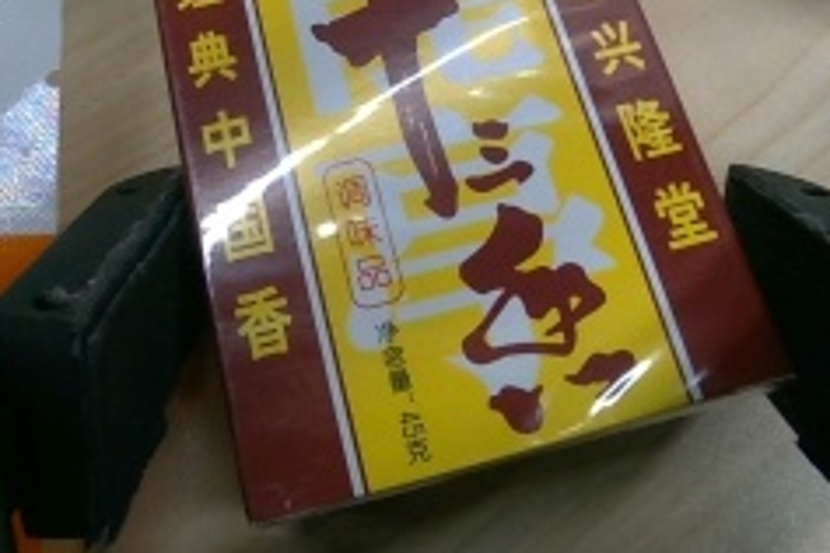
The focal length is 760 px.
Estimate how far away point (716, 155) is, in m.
0.11
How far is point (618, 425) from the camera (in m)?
0.08
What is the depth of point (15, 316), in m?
0.06
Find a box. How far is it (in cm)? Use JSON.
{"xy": [488, 302], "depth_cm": 8.6}
